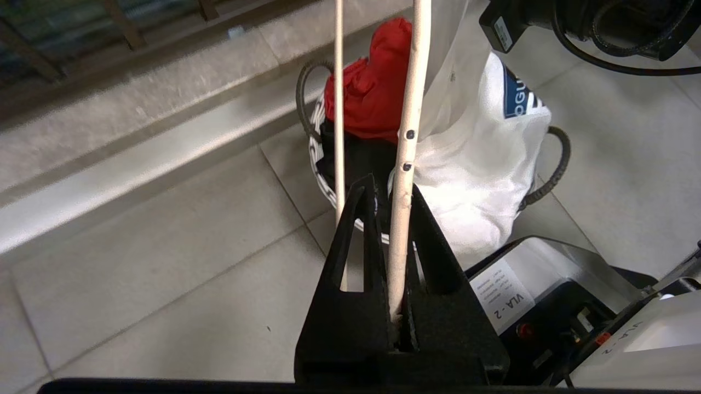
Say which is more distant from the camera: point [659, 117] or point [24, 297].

I think point [659, 117].

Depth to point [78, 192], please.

Roughly 0.719 metres from the viewpoint.

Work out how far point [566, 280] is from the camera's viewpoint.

0.646 metres or so.

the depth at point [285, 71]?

0.705 metres.

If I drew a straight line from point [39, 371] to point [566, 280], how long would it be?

~1.075 metres

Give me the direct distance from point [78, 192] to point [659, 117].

About 1.572 metres.

